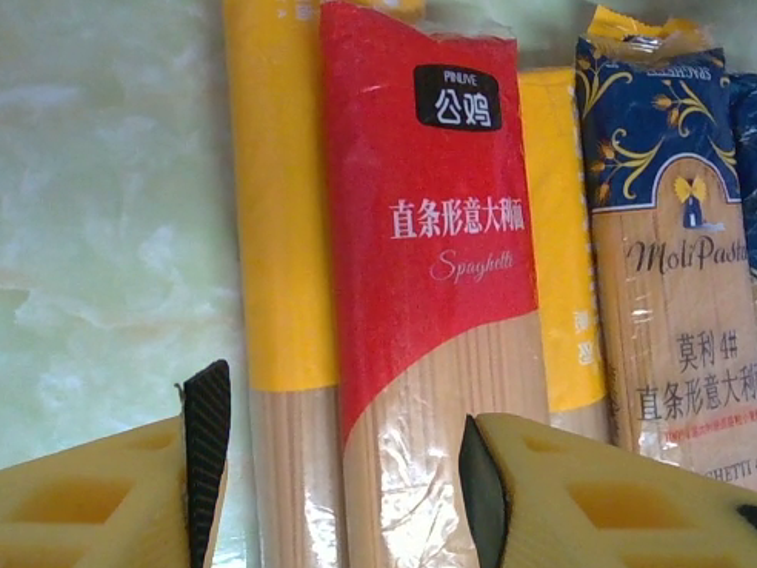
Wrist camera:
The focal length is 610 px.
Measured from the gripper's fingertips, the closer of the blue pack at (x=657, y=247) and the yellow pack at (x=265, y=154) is the yellow pack.
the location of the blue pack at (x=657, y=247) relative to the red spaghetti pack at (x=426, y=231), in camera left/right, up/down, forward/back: 0.10 meters right, 0.01 meters down and 0.05 meters forward
